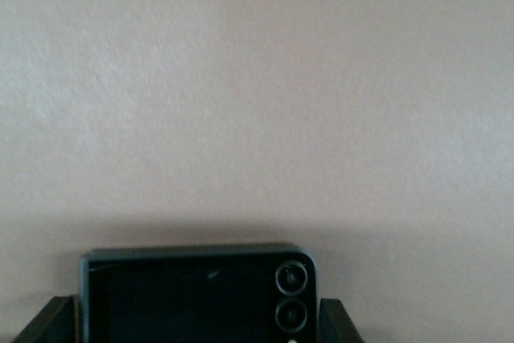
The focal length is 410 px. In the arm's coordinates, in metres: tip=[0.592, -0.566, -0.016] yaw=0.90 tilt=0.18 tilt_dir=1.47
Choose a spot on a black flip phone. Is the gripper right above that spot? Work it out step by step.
Black flip phone: at (197, 323)
Spot straight below the gripper: (198, 307)
Error right in the picture ≈ -0.002 m
Error up in the picture ≈ 0.005 m (measured parallel to the ground, though from here the point appears below the landing spot)
Picture right, in the arm's axes = (cos(yaw), sin(yaw)) = (cos(0.90), sin(0.90)) = (0.622, 0.783)
Picture up, in the arm's axes = (-sin(yaw), cos(yaw)) = (-0.783, 0.622)
Move = error right × picture right + error up × picture up = -0.002 × (0.622, 0.783) + 0.005 × (-0.783, 0.622) = (-0.005, 0.002) m
New position = tip + move = (0.592, -0.566) + (-0.005, 0.002) = (0.587, -0.564) m
Length of the move = √((-0.005)² + 0.002²) = 0.005 m
Lined up (within 0.02 m)? 0.005 < 0.02, so yes
